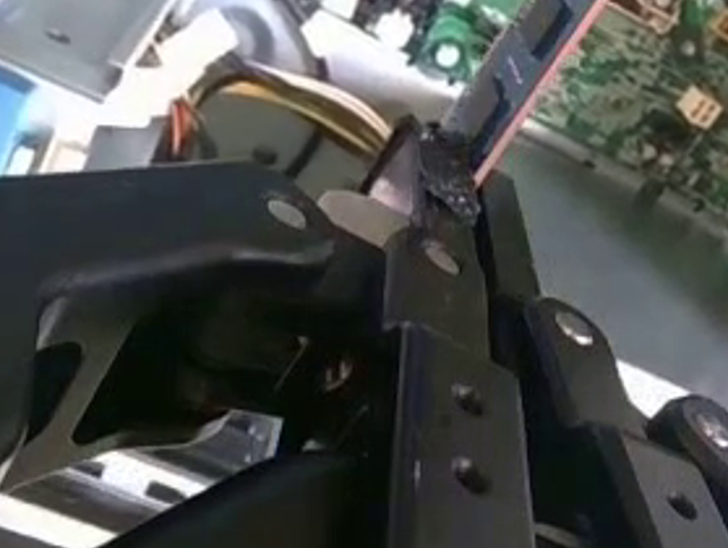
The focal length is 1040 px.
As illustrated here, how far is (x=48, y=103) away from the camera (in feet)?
0.749

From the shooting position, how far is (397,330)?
0.331 feet

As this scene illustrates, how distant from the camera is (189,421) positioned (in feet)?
0.354

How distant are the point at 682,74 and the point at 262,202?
11.72 inches

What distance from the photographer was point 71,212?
0.303 ft

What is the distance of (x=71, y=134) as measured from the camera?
233 millimetres

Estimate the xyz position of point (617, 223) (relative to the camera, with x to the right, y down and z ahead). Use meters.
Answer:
(0.090, -0.018, 0.364)

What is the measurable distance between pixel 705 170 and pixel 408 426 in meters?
0.338

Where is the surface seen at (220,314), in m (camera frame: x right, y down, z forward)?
(-0.014, 0.004, 0.105)

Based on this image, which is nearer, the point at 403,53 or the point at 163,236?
the point at 163,236

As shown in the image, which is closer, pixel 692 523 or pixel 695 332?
pixel 692 523

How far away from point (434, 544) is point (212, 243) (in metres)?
0.039

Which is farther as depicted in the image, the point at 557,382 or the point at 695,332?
the point at 695,332

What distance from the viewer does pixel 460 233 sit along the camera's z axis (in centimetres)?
13.7

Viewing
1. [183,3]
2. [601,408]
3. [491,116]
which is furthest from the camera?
[183,3]

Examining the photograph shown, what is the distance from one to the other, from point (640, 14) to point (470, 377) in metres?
0.294

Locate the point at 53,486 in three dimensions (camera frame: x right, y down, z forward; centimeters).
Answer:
(-8.0, 5.5, 27.0)

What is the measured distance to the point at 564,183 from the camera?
374 mm

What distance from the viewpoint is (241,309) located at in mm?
105

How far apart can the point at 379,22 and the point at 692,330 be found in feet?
0.480

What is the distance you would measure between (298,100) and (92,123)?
15.7cm

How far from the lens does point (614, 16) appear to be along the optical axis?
363 mm

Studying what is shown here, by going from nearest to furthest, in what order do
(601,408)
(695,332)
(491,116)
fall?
(601,408) → (491,116) → (695,332)
